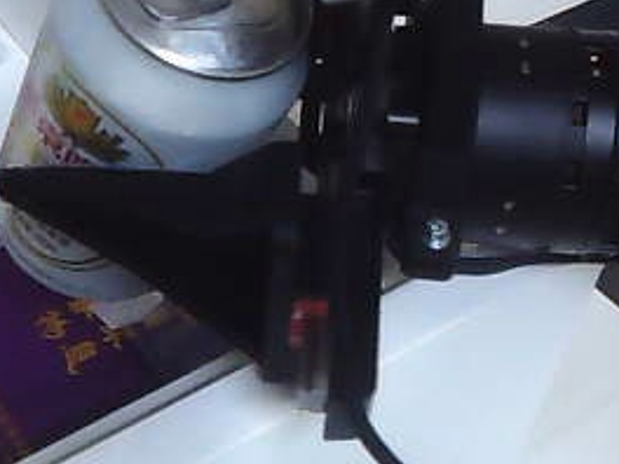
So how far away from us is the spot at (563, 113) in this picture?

10.0 in

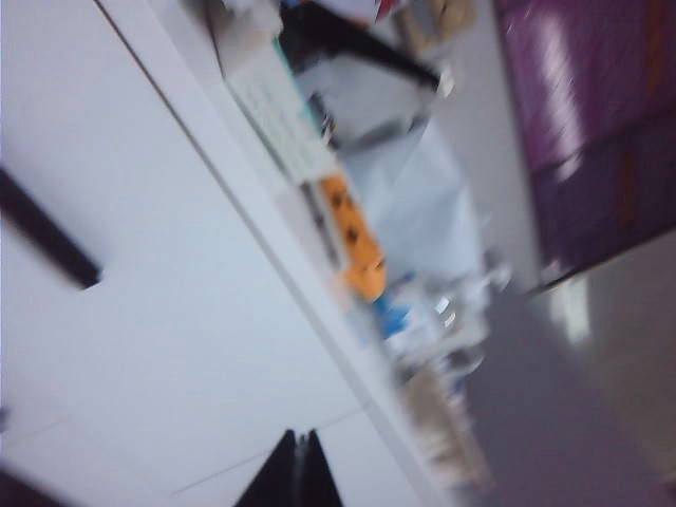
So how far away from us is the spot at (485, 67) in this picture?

36.3 in

